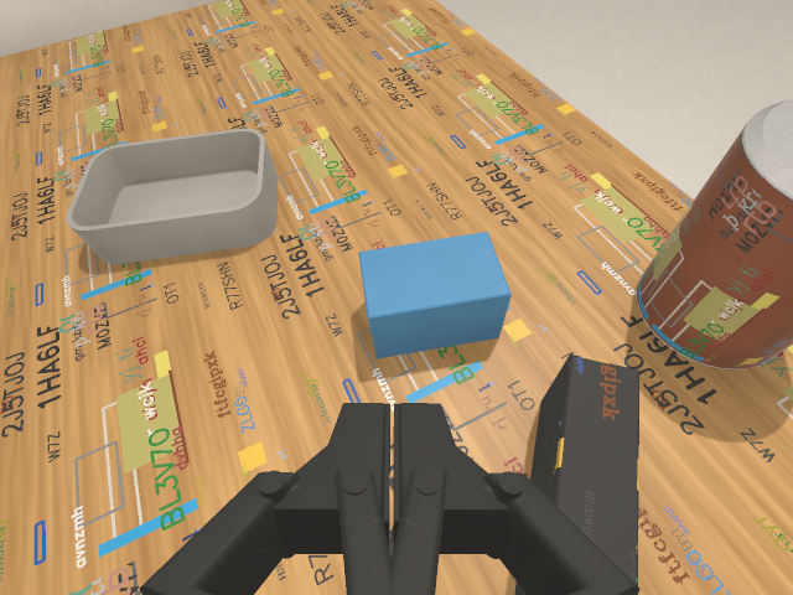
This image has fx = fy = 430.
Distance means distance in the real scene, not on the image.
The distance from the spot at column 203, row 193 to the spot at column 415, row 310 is 207 mm.
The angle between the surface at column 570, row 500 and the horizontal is 0°.
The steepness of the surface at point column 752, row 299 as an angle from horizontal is 90°.
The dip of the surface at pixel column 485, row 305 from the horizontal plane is 89°.
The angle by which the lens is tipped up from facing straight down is 34°.
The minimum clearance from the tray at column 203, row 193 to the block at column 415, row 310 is 88 mm.
